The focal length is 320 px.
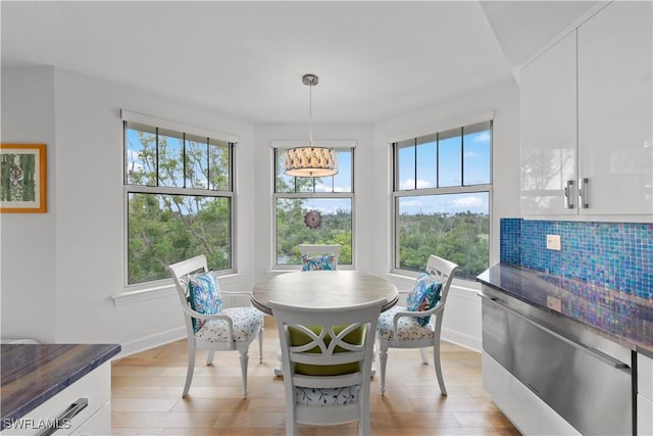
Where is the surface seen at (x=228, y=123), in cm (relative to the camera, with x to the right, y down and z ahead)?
(-119, -115, 385)

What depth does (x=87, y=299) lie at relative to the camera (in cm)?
281

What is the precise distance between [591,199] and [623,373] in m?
0.81

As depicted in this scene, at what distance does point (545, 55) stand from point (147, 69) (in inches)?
115

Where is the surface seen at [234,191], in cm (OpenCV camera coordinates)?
(-115, -33, 396)

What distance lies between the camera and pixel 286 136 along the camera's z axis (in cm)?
409

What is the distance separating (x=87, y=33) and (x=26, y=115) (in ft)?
3.65

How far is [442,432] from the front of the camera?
6.37ft

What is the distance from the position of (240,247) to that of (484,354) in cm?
288

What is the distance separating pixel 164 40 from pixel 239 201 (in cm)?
203

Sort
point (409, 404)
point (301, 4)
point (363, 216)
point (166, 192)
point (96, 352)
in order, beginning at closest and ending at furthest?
point (96, 352) → point (301, 4) → point (409, 404) → point (166, 192) → point (363, 216)

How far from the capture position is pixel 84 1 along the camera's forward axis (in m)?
1.83

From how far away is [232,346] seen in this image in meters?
2.23

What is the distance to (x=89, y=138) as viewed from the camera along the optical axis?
283cm

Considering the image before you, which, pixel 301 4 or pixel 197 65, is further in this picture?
pixel 197 65

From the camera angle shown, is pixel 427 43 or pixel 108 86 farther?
pixel 108 86

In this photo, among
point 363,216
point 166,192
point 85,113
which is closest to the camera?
point 85,113

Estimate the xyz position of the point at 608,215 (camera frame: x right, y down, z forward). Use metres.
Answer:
(1.34, -0.01, 1.51)

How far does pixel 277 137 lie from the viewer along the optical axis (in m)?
4.10

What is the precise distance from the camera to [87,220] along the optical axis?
9.27ft

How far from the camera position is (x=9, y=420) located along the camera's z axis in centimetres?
64

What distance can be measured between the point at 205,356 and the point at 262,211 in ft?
5.98
